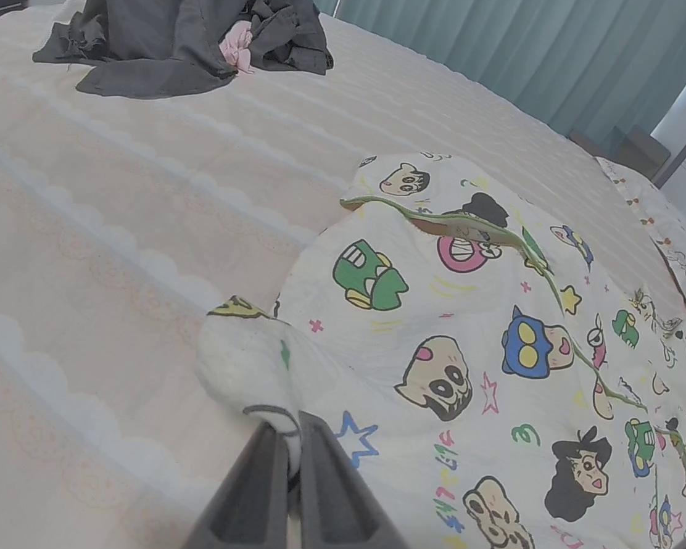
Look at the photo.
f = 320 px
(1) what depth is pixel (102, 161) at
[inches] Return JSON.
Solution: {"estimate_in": 6.9}
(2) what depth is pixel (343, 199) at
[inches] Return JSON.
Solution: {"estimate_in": 9.6}
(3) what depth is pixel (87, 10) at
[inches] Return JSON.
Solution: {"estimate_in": 8.6}
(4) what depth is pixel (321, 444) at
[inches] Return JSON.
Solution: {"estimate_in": 3.0}
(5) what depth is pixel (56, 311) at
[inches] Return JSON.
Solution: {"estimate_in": 4.4}
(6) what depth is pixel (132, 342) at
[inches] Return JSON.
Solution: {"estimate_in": 4.8}
